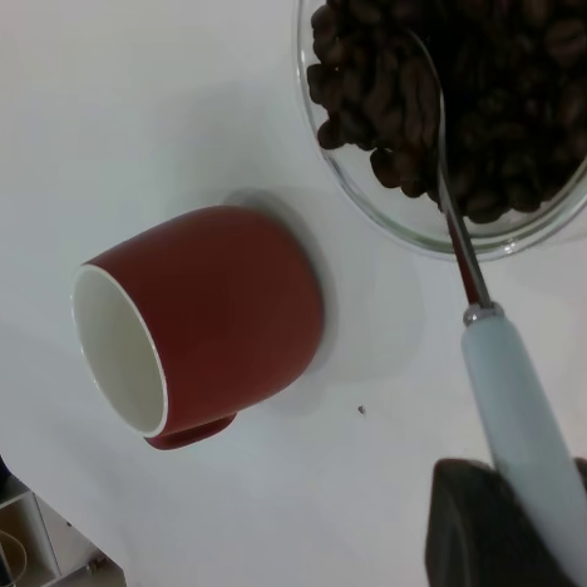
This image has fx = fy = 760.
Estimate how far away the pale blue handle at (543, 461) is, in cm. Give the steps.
Physical size: about 1.0 cm
Endpoints: (504, 478), (567, 452)
Size in pixels = sqrt((567 - 504)^2 + (478 - 452)^2) = 68 px
Distance = focal length * physical size / size in pixels = 760 * 1.0 / 68 = 11.2 cm
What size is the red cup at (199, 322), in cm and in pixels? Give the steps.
Physical size: about 11.3 cm
Endpoints: (94, 375), (310, 267)
Size in pixels = sqrt((310 - 94)^2 + (375 - 267)^2) = 241 px
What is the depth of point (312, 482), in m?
0.40
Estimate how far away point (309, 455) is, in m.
0.40
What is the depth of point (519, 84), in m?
0.17
